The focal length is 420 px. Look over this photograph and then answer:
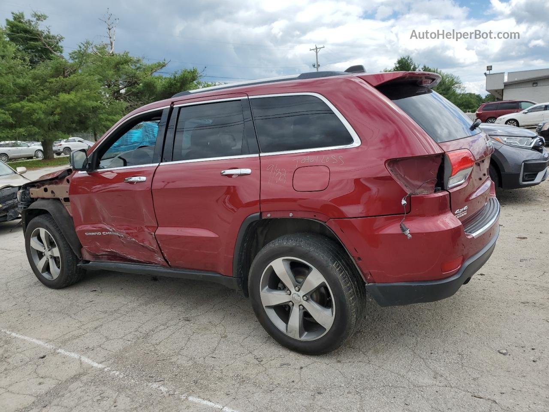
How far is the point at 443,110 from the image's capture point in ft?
9.80

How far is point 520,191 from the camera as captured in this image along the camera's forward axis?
748 cm

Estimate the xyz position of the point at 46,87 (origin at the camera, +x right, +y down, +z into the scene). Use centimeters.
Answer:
(-1280, -665, 2355)

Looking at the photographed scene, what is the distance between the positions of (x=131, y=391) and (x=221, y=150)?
1739 mm

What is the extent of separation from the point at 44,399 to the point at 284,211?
6.26 feet

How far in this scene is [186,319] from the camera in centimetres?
356

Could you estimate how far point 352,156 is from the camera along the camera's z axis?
2551 millimetres

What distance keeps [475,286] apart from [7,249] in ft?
21.6

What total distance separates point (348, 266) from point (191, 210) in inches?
50.6

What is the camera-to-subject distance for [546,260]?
167 inches

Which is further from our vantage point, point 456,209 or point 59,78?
point 59,78

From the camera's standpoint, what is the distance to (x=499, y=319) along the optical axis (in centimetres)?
314

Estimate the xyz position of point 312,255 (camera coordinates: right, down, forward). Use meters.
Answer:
(0.25, 0.32, 2.67)

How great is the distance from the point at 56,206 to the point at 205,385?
107 inches

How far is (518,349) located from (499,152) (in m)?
4.37

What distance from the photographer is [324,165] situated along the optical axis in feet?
8.62

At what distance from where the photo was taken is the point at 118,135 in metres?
3.91

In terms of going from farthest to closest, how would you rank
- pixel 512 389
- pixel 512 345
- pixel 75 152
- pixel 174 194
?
pixel 75 152, pixel 174 194, pixel 512 345, pixel 512 389

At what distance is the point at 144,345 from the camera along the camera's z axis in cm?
319

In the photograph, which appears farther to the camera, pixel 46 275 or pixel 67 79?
pixel 67 79

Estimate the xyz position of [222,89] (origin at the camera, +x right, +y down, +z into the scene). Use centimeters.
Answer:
(-42, -94, 335)

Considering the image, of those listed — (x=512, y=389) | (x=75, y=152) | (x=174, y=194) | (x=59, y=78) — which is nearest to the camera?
(x=512, y=389)
